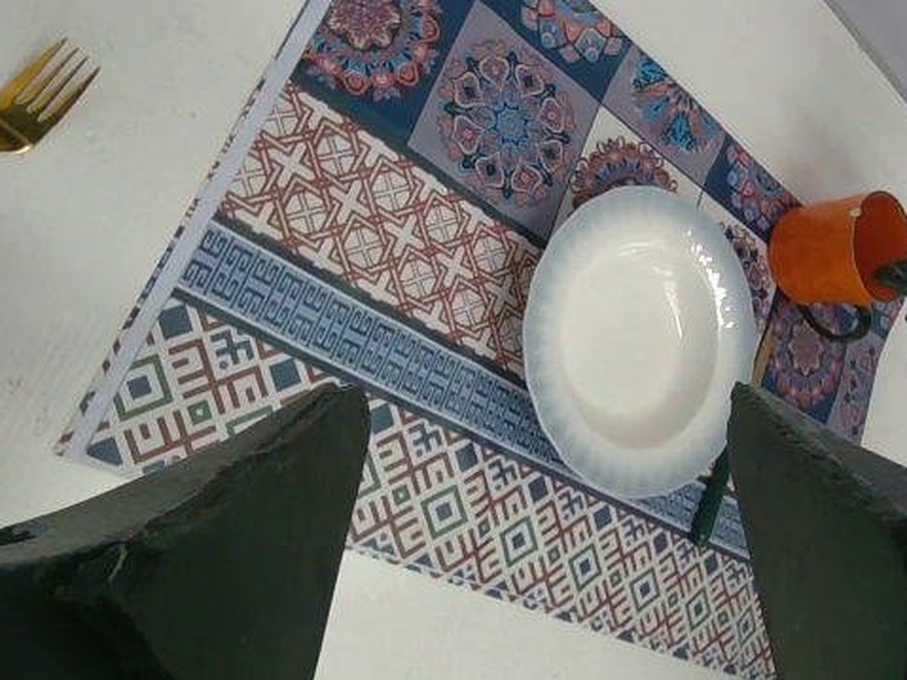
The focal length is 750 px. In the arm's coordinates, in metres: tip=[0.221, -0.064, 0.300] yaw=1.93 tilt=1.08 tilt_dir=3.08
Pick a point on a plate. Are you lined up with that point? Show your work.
Plate: at (640, 322)
Going straight down, the gripper lands at: (211, 372)
Gap right in the image ~ 0.285 m
Gap up in the image ~ 0.033 m
Image right, in the arm's axes = (cos(yaw), sin(yaw)) = (cos(1.93), sin(1.93)) = (-0.352, 0.936)
Image up, in the arm's axes = (-sin(yaw), cos(yaw)) = (-0.936, -0.352)
Move = gap right * image right + gap up * image up = 0.285 * (-0.352, 0.936) + 0.033 * (-0.936, -0.352) = (-0.131, 0.255) m
Target = tip + move = (0.221, -0.064) + (-0.131, 0.255) = (0.090, 0.191) m
Length of the move = sqrt((-0.131)**2 + 0.255**2) = 0.287 m
Lined up (within 0.02 m)? 0.287 >= 0.02, so no
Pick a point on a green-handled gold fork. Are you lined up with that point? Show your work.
Green-handled gold fork: at (35, 103)
Going straight down, the gripper lands at: (211, 372)
Gap right in the image ~ -0.080 m
Gap up in the image ~ 0.124 m
Image right, in the arm's axes = (cos(yaw), sin(yaw)) = (cos(1.93), sin(1.93)) = (-0.352, 0.936)
Image up, in the arm's axes = (-sin(yaw), cos(yaw)) = (-0.936, -0.352)
Move = gap right * image right + gap up * image up = -0.080 * (-0.352, 0.936) + 0.124 * (-0.936, -0.352) = (-0.088, -0.119) m
Target = tip + move = (0.221, -0.064) + (-0.088, -0.119) = (0.133, -0.183) m
Length of the move = sqrt((-0.088)**2 + (-0.119)**2) = 0.148 m
Lined up (within 0.02 m)? 0.148 >= 0.02, so no
